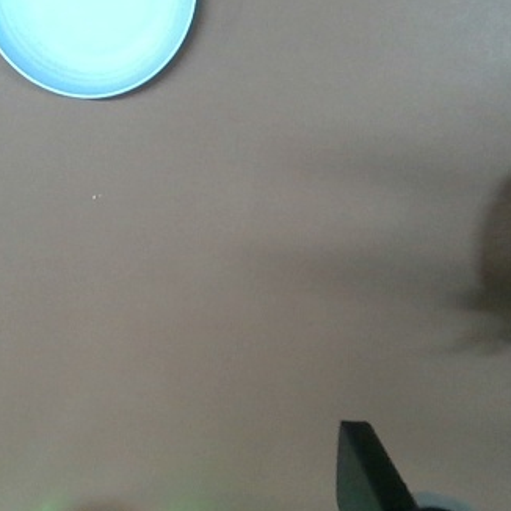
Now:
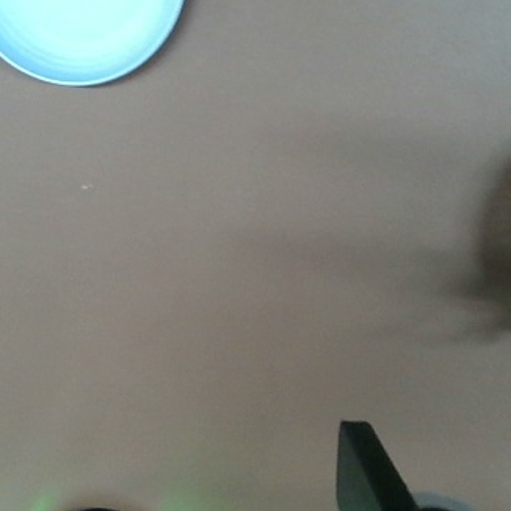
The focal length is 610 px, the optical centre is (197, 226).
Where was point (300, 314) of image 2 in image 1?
[303, 324]
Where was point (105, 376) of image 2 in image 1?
[111, 384]
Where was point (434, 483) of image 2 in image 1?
[435, 487]
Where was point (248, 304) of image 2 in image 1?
[253, 314]
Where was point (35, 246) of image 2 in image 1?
[44, 255]
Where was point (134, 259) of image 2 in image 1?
[141, 268]
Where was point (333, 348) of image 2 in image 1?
[335, 358]
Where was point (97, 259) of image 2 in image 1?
[106, 268]
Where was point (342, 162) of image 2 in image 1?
[346, 175]
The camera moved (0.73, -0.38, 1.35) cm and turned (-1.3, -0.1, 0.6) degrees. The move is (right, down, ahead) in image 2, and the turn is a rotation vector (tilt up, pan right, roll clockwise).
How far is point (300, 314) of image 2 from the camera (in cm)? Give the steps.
Same point in image 1: (303, 324)
Lens distortion: small
Without the rotation = (303, 324) rotated by (1.3, 0.1, -0.6) degrees = (305, 309)
Parallax in x = 305 - 300 = 5 px, too small to triangulate
Depth ≈ 63.0 cm
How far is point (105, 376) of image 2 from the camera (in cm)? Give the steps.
Same point in image 1: (111, 384)
Lens distortion: small
Without the rotation = (111, 384) rotated by (1.3, 0.1, -0.6) degrees = (114, 370)
Parallax in x = 114 - 105 = 9 px, too small to triangulate
Depth ≈ 65.4 cm
